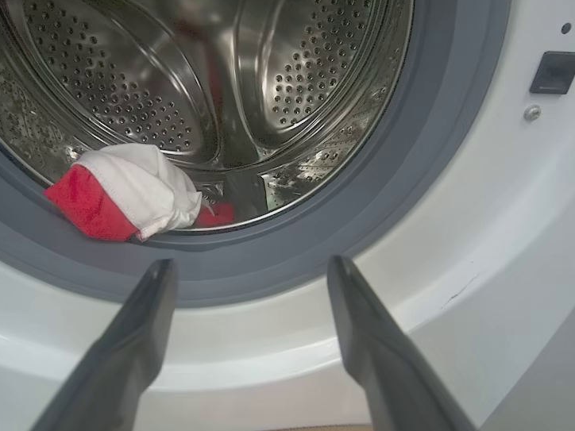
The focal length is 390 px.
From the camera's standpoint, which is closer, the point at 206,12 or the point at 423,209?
the point at 423,209

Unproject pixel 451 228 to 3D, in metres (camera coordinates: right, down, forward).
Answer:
(0.112, 0.009, 0.274)

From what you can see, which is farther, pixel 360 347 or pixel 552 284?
pixel 552 284

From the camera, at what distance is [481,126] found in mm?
235

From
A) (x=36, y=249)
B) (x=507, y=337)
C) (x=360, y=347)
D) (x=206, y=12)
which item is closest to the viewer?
(x=360, y=347)

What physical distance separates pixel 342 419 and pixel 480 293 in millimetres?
189

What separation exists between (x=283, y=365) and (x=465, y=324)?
14.8cm

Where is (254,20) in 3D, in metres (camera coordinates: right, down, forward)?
(-0.041, -0.246, 0.494)

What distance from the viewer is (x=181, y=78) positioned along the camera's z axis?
538 millimetres

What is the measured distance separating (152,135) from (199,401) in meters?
0.407

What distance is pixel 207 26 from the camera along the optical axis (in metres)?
0.498

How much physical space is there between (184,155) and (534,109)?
48.0 centimetres

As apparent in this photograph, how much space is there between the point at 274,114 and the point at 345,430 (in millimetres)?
412

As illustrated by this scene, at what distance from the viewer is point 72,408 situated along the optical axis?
2.36 inches

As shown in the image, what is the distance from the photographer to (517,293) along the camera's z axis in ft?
0.969

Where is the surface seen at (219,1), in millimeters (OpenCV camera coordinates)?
(-84, -265, 480)

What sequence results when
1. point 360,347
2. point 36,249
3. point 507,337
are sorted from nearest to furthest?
point 360,347 < point 36,249 < point 507,337

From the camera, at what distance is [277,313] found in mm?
301

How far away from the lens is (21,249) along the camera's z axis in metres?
0.234

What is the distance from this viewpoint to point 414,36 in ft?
0.734

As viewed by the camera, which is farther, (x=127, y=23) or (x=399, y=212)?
(x=127, y=23)

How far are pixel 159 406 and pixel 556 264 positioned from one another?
12.99 inches

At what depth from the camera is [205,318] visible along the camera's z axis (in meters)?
0.294
